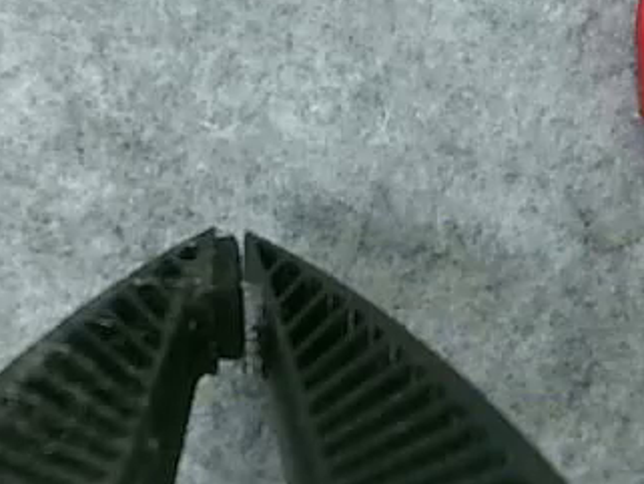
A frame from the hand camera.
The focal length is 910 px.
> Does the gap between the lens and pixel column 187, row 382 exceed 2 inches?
yes
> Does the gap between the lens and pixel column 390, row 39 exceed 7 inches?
no
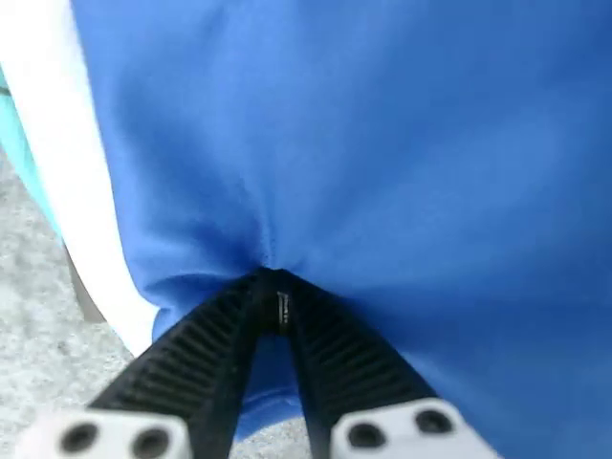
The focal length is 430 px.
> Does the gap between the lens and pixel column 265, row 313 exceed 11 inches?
no
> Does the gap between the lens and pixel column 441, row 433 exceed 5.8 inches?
no
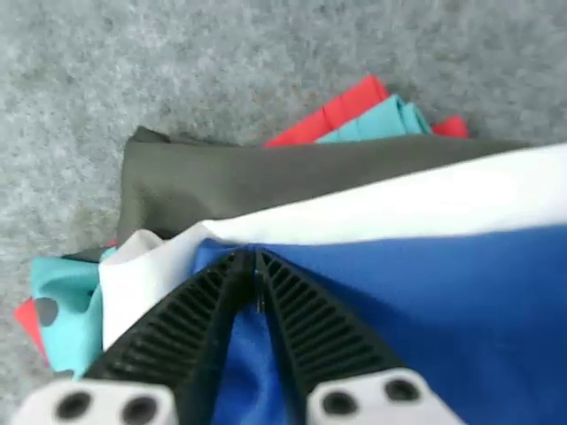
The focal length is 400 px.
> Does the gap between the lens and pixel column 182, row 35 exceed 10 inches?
no
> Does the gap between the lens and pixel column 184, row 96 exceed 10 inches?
no
